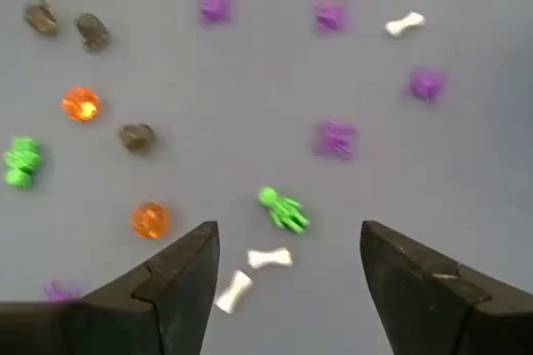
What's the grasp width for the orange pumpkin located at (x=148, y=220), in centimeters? about 2.5 centimeters
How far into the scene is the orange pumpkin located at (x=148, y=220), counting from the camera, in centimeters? about 21.3 centimeters
